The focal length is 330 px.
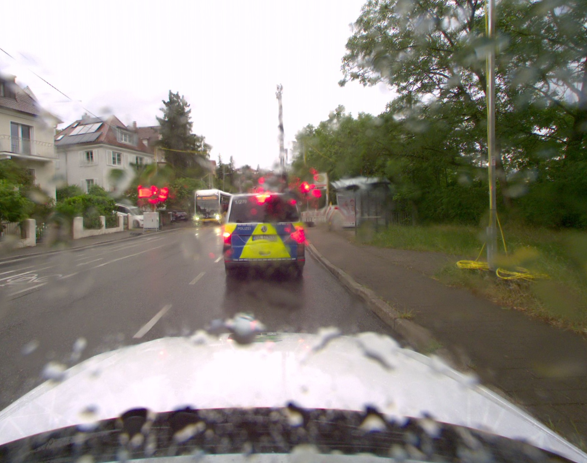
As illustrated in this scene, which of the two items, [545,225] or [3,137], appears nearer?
[545,225]

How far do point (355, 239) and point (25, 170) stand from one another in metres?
20.9

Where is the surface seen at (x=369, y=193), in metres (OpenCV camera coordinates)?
(4.24, -2.22, 19.50)

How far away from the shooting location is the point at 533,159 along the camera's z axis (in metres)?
18.1

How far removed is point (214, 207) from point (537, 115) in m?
24.8

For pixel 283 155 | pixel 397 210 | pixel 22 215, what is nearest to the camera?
pixel 22 215

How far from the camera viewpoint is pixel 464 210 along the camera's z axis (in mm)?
16023

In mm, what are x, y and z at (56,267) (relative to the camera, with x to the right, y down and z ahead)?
(-6388, 977, 8083)

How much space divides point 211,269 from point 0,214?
982cm

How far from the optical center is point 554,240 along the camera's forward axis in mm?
10893

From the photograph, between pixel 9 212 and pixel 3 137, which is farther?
pixel 3 137

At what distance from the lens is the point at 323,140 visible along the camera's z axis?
34081mm

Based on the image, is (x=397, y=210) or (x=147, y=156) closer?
(x=397, y=210)

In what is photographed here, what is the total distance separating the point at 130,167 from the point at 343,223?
1099 inches

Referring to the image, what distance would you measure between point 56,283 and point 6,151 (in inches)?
758

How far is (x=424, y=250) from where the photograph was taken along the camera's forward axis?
430 inches

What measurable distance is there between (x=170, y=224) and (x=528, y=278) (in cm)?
3010

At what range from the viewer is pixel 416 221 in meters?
20.5

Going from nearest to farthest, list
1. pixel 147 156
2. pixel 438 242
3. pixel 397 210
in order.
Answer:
pixel 438 242
pixel 397 210
pixel 147 156

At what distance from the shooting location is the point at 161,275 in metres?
7.59

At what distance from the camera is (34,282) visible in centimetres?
641

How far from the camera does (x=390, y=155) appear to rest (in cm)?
1429

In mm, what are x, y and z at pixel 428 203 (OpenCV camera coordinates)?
(6994, -1554, 18465)
